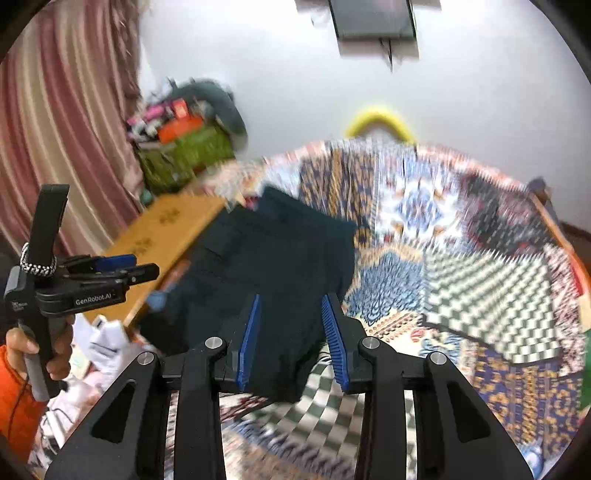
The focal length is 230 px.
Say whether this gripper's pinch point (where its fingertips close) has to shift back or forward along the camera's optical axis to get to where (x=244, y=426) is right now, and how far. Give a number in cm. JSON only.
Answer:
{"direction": "forward", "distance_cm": 2.3}

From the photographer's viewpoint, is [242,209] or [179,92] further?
[179,92]

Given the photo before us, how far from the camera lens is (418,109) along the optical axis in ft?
2.98

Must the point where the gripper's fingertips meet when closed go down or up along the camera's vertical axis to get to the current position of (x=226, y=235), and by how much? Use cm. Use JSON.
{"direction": "up", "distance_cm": 5.2}

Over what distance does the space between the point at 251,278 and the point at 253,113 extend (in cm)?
134.8

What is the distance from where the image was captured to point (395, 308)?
0.712ft

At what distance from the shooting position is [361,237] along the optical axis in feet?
1.33

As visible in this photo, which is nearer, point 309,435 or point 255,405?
point 309,435

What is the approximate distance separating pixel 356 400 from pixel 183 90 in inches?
63.87

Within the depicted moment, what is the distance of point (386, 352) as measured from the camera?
7.0 cm

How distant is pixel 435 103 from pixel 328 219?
1087mm

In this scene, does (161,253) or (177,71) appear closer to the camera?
(161,253)

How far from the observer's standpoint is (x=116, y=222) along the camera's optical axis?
1.22 m

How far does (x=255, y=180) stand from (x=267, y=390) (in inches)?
19.21

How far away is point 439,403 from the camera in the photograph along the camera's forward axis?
1.78 inches

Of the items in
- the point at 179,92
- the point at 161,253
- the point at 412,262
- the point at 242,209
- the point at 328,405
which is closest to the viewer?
the point at 328,405

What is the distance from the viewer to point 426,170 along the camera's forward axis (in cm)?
43.7

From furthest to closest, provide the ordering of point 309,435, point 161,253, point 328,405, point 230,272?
point 161,253, point 230,272, point 328,405, point 309,435

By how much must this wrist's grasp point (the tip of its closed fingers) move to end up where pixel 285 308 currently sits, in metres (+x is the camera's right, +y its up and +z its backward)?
(-0.005, -0.047, -0.160)

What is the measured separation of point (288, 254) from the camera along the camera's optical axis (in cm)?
35.3

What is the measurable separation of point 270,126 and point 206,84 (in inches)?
20.15

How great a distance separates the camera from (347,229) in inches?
14.67

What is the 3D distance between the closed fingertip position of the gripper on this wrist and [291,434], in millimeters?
125

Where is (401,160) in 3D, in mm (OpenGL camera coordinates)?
(268, 201, -472)

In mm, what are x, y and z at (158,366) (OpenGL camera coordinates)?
(-47, -44, -64)

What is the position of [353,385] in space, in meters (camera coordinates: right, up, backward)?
(0.021, -0.047, -0.063)

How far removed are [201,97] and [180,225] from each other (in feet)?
3.42
